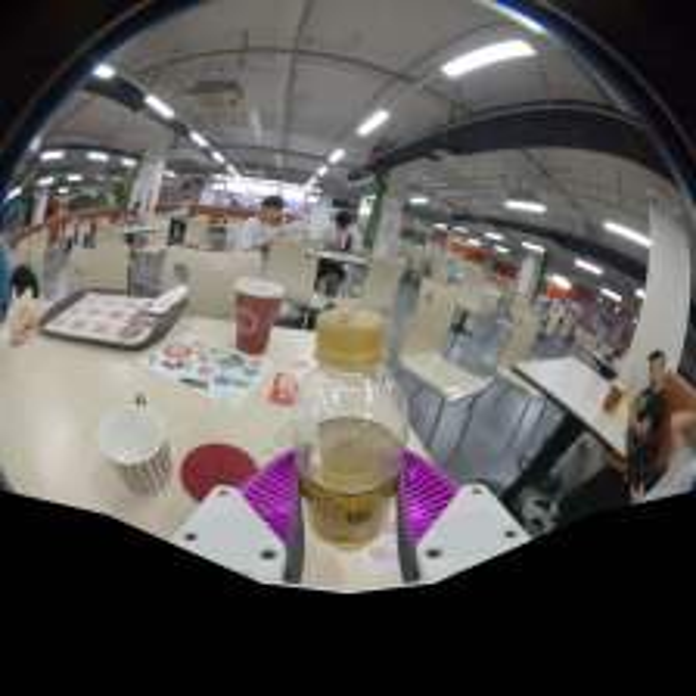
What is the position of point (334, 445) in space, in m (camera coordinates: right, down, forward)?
(-0.006, 0.037, 0.095)

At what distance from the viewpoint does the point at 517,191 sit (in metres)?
4.082

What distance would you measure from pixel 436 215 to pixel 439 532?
841.1 centimetres

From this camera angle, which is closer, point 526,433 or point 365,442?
point 365,442

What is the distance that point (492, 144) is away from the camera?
7.840 feet

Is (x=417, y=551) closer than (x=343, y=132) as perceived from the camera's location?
Yes

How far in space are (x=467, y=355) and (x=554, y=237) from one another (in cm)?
473.9

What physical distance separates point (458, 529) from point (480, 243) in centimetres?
850.5

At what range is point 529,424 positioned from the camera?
2.008 m

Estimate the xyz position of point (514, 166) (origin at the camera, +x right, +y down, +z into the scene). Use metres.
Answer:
(2.874, -3.149, 3.223)

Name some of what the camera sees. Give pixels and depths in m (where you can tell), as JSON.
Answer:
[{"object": "clear plastic bottle", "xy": [352, 436]}, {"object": "tray", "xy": [110, 318]}, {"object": "person", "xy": [256, 225], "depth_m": 2.148}, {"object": "round red coaster", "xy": [215, 470], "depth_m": 0.241}, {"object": "white ribbed paper cup", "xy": [138, 448], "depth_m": 0.209}, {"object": "printed leaflet", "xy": [212, 368], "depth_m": 0.406}]

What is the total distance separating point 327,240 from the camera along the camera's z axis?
2.679 meters

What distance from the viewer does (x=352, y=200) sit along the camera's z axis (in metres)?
6.981

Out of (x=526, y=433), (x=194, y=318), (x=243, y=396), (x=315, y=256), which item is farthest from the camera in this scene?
(x=526, y=433)

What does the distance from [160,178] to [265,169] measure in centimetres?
305.6

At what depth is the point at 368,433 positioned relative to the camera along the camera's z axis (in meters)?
0.095

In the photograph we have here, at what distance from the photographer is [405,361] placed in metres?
1.377

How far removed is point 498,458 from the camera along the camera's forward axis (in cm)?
152.7
